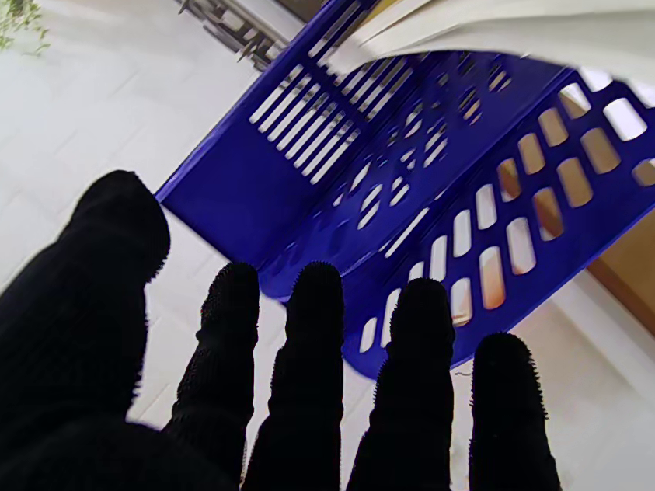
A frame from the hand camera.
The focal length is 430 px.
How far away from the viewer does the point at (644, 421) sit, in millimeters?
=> ~553 mm.
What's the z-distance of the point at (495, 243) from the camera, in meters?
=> ~0.249 m.
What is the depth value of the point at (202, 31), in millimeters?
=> ~549 mm.
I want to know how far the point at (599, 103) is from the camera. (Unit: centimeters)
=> ~26.1 cm.
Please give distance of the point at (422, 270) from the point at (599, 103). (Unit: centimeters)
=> ~14.3 cm.
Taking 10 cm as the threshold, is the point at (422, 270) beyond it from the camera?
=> Yes.
